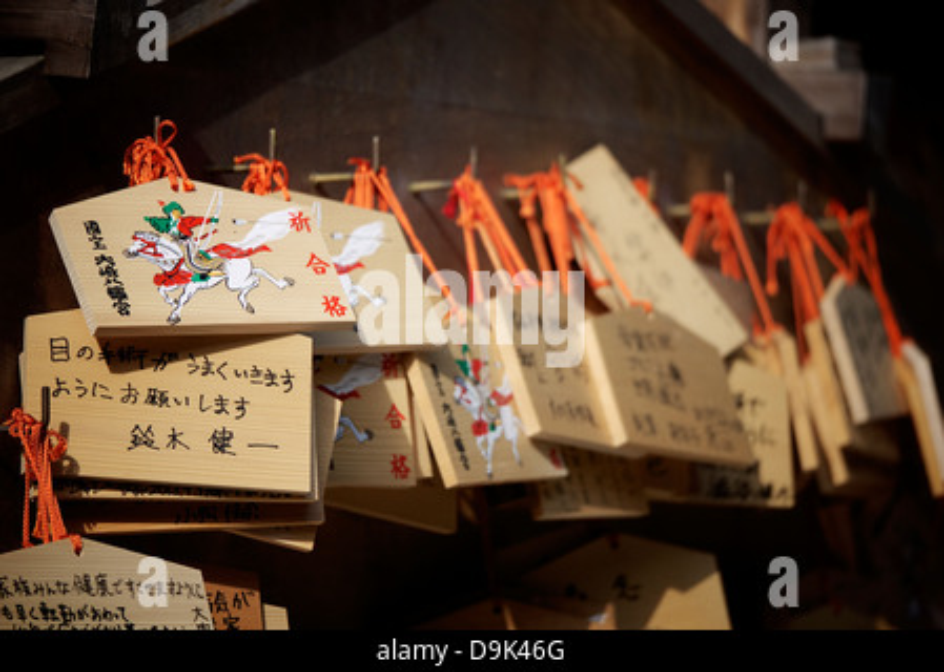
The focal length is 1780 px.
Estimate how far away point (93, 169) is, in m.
0.966
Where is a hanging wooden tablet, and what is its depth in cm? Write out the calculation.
Position in the image: (202, 261)
Edges: (59, 248), (337, 274)
Apparent size = √((337 - 59)² + (274 - 248)²) = 279 px
True size ≈ 14.0 cm
Distance = focal length · true size / apparent size = 1780 · 14.0 / 279 = 89.3 cm
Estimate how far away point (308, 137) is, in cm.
109.2
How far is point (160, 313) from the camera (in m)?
0.866
